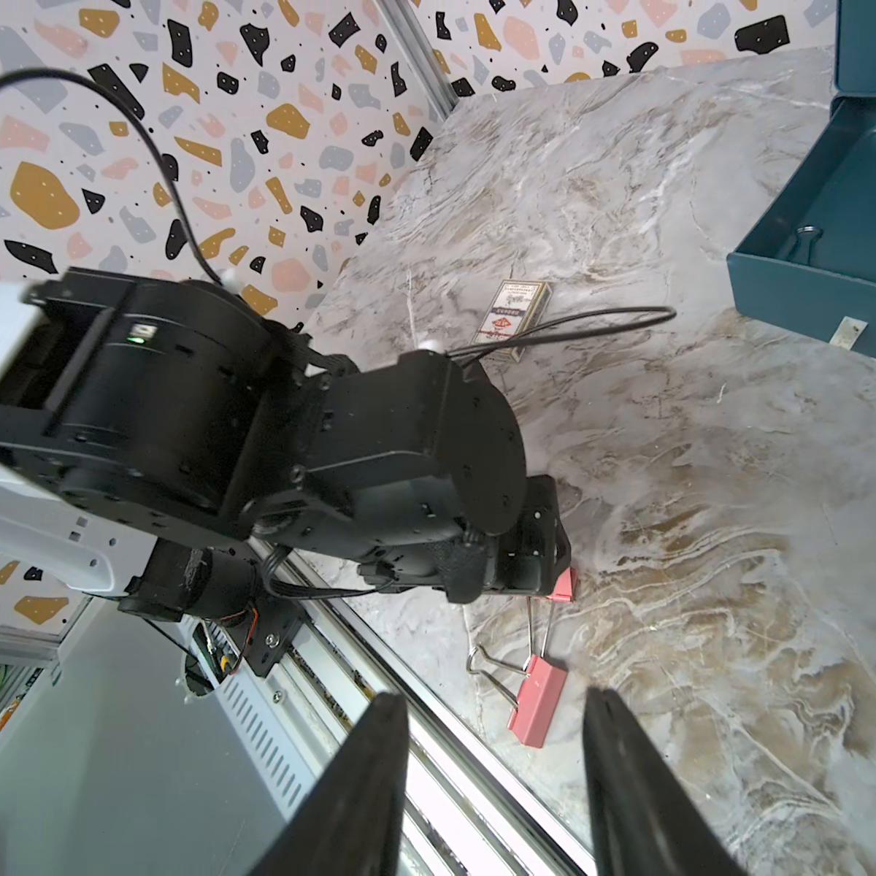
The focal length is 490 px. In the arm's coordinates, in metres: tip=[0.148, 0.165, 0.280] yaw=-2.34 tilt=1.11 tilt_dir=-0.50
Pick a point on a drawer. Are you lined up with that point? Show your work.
Drawer: at (869, 304)
Going straight down, the gripper lands at: (712, 758)
Gap right in the picture ≈ 0.155 m
Gap up in the picture ≈ 0.229 m
Picture right, in the arm's axes = (cos(yaw), sin(yaw)) = (cos(-2.34), sin(-2.34)) = (-0.696, -0.718)
Picture up, in the arm's axes = (-sin(yaw), cos(yaw)) = (0.718, -0.696)
Move = gap right × picture right + gap up × picture up = 0.155 × (-0.696, -0.718) + 0.229 × (0.718, -0.696) = (0.057, -0.271) m
Target = tip + move = (0.148, 0.165) + (0.057, -0.271) = (0.205, -0.106) m
Length of the move = √(0.057² + (-0.271)²) = 0.277 m
Lined up (within 0.02 m)? 0.277 ≥ 0.02, so no
